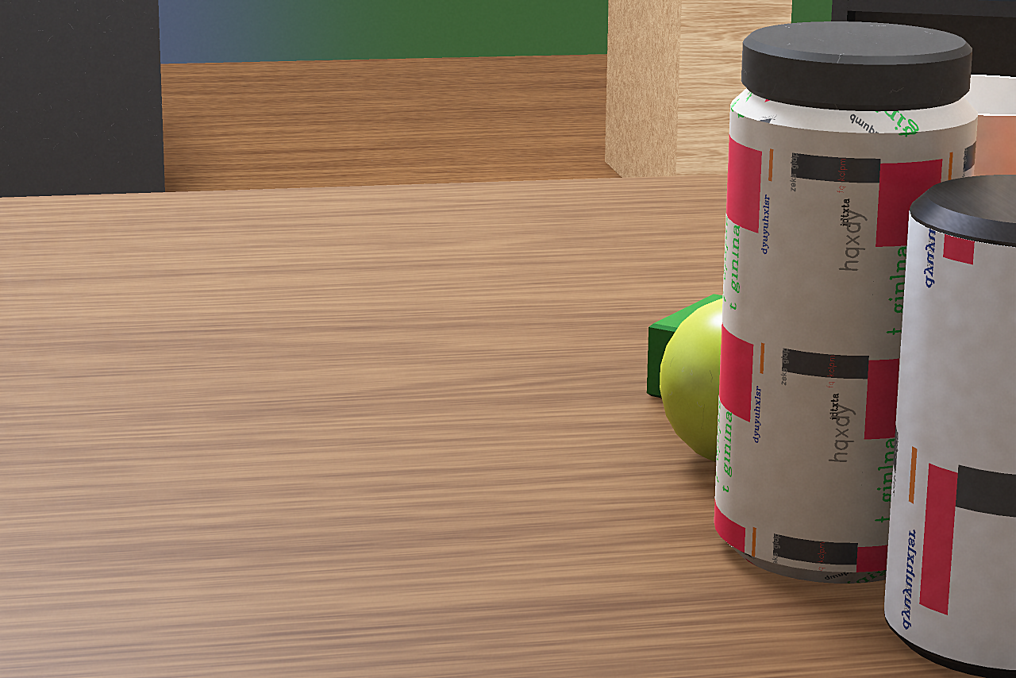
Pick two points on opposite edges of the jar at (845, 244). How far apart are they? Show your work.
Physical size ≈ 16.1 cm
Edge pixels: (826, 582), (859, 22)
Size in pixels = √((859 - 826)² + (582 - 22)²) = 561 px
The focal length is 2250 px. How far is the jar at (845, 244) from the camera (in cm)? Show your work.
Distance = focal length × physical size / size in pixels = 2250 × 16.1 / 561 = 64.6 cm
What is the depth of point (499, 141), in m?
4.347
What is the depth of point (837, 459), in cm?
62.9
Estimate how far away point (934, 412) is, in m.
0.574
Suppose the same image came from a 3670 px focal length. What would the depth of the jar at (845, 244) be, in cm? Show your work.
Distance = focal length × physical size / size in pixels = 3670 × 16.1 / 561 = 105.3 cm
